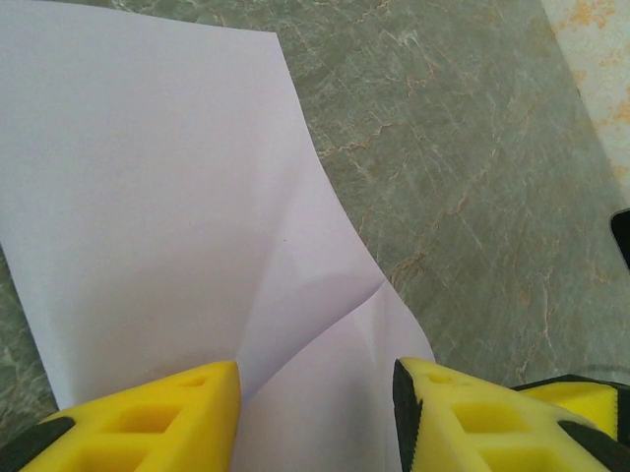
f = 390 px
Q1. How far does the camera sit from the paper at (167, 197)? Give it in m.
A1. 0.106 m

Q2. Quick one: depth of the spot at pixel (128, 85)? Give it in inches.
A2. 4.2 in

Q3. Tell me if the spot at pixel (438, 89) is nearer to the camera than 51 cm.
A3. yep

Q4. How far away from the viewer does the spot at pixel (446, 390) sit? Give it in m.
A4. 0.072 m

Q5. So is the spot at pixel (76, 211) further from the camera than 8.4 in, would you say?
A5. nope

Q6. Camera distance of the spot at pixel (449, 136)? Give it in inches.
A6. 8.6 in

